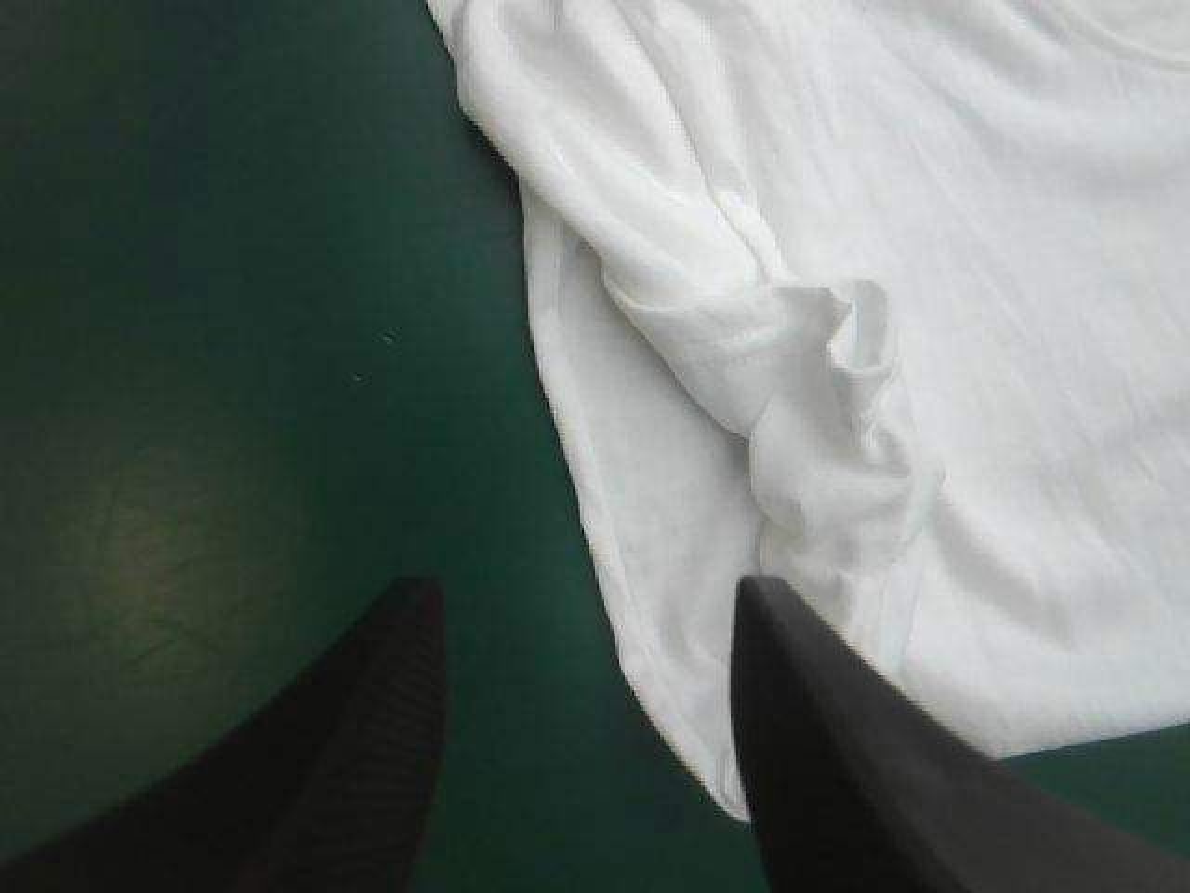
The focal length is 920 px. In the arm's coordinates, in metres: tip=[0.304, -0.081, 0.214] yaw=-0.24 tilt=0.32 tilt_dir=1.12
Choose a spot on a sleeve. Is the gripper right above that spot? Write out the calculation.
Sleeve: at (601, 97)
Where the gripper would land: (560, 492)
Error right in the picture ≈ 0.015 m
Error up in the picture ≈ 0.107 m
Picture right, in the arm's axes = (cos(yaw), sin(yaw)) = (cos(-0.24), sin(-0.24)) = (0.971, -0.238)
Picture up, in the arm's axes = (-sin(yaw), cos(yaw)) = (0.238, 0.971)
Move = error right × picture right + error up × picture up = 0.015 × (0.971, -0.238) + 0.107 × (0.238, 0.971) = (0.040, 0.100) m
Goal = tip + move = (0.304, -0.081) + (0.040, 0.100) = (0.344, 0.019) m
Distance to move = √(0.040² + 0.100²) = 0.108 m
Lined up (within 0.02 m)? 0.108 ≥ 0.02, so no
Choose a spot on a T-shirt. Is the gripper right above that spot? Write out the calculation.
T-shirt: at (858, 250)
Where the gripper would land: (560, 492)
Error right in the picture ≈ 0.085 m
Error up in the picture ≈ 0.065 m
Picture right, in the arm's axes = (cos(yaw), sin(yaw)) = (cos(-0.24), sin(-0.24)) = (0.971, -0.238)
Picture up, in the arm's axes = (-sin(yaw), cos(yaw)) = (0.238, 0.971)
Move = error right × picture right + error up × picture up = 0.085 × (0.971, -0.238) + 0.065 × (0.238, 0.971) = (0.098, 0.043) m
Goal = tip + move = (0.304, -0.081) + (0.098, 0.043) = (0.402, -0.038) m
Distance to move = √(0.098² + 0.043²) = 0.107 m
Lined up (within 0.02 m)? 0.107 ≥ 0.02, so no
